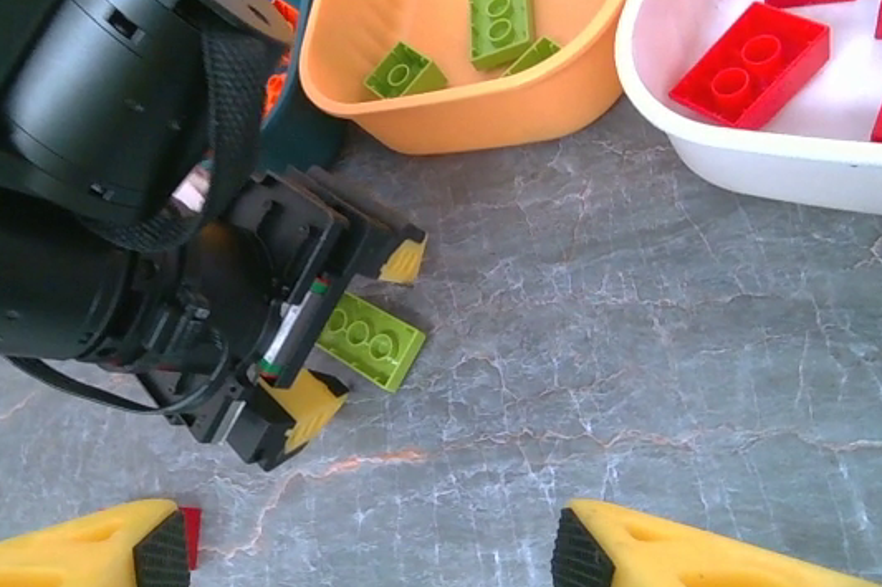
(1) If a printer prints this photo starting from its bottom edge, which of the small green lego @ (366, 338) or the red studded plastic lego brick @ (770, 53) gets printed first?
Solution: the small green lego
(2) If this image were projected onto a thin translucent screen, which side of the small green lego @ (366, 338) would the red studded plastic lego brick @ (770, 53) seem to be on, left or right, to someone standing beside the projector?
Solution: right
(3) During a right-to-left gripper sweep in the camera's view, is the red studded plastic lego brick @ (770, 53) reached before or after the gripper's present spot?
Solution: before
(4) Scanning upward from the bottom edge of the image, which of the olive-green lego @ (406, 73) or the small green lego @ (366, 338) do you hit last?
Solution: the olive-green lego
